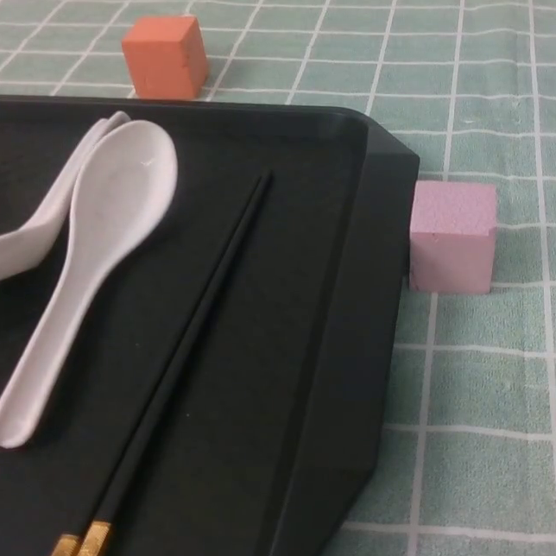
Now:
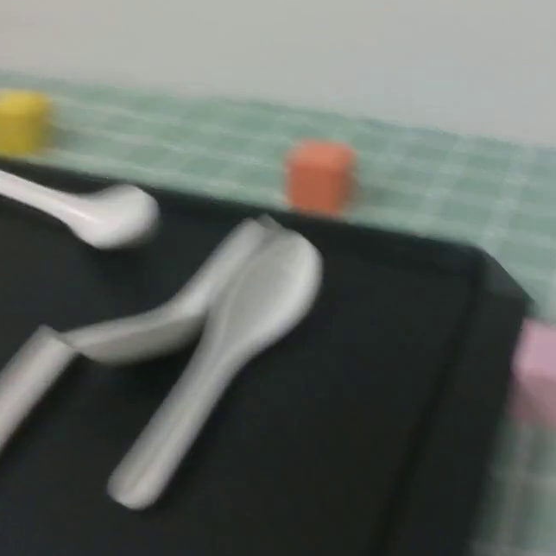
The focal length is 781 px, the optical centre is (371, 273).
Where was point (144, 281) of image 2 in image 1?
out of view
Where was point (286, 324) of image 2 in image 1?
[150, 223]
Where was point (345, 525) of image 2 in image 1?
[249, 426]
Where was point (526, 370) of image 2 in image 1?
[422, 233]
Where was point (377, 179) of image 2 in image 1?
[239, 54]
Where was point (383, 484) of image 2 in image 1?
[285, 376]
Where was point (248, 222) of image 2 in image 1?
[96, 120]
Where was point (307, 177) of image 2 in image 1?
[149, 57]
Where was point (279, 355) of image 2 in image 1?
[152, 259]
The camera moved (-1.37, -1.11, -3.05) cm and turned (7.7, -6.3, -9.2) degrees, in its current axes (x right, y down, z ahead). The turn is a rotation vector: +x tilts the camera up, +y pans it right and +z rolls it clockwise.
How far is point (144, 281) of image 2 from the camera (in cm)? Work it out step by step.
Match in image 1: out of view, so can't triangulate
Depth ≈ 41.1 cm
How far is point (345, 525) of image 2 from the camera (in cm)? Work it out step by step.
Match in image 1: (249, 426)
Lens distortion: small
Corrected for the turn = (249, 426) rotated by (-7.7, 6.3, 9.2) degrees = (301, 520)
Disparity in x = 301 - 345 = -44 px
Pixels from centre = 301 - 371 = -70 px
Depth = (focal length × move right - pixels from centre × move ahead) / disparity = (781 × (-1.37) - (-70) × (-3.05)) / (-44) = (-1069.97 - 213.5) / (-44) = -1283.47 / (-44) = 29.2 cm
